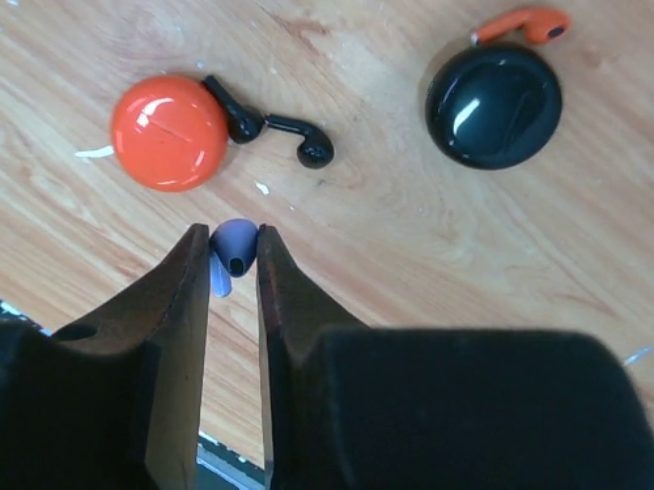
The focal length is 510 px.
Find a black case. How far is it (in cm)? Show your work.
Pixel: (495, 106)
Opposite edges: (425, 106), (561, 106)
Span in the image = 561 - 425 = 136 px
Actual span ≈ 4.8 cm
Distance = focal length · actual span / span in the image = 510 · 4.8 / 136 = 18.0 cm
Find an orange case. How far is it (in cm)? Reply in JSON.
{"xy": [168, 132], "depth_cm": 20.3}
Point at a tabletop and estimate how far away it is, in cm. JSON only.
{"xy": [393, 242], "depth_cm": 23.1}
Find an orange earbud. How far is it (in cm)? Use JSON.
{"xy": [522, 24], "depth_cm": 18.9}
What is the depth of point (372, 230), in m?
0.230
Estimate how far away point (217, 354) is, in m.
0.262
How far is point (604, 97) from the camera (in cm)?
20.0
